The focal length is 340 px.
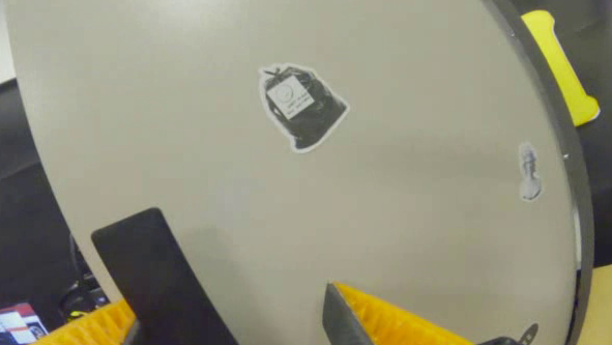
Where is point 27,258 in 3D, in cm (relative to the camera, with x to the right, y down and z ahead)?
(-104.7, 37.8, 94.6)

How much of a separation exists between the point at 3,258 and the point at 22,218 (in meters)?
0.218

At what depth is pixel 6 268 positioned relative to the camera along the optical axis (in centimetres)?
90.3

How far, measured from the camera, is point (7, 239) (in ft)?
3.077

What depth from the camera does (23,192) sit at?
101.3cm

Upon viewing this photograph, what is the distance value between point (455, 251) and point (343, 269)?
0.069 meters

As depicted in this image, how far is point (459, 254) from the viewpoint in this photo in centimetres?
17.8

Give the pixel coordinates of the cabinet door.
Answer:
(295, 91)

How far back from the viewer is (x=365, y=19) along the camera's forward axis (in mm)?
173

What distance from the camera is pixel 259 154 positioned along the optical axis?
15.5 centimetres

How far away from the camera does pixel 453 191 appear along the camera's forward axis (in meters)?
0.178

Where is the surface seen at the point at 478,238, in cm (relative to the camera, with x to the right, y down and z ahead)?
(10.5, 4.2, 18.2)

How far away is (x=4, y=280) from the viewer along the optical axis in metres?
0.885
